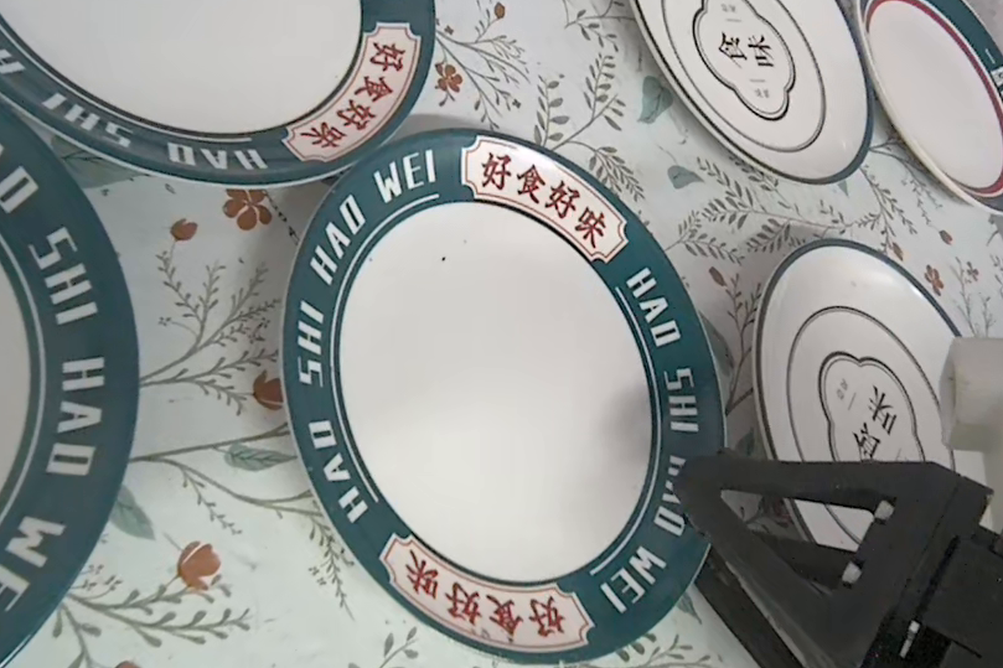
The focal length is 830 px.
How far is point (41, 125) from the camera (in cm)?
23.3
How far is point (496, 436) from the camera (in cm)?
29.8
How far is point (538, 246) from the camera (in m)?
0.332
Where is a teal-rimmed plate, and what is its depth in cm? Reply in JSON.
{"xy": [500, 373], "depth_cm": 30.7}
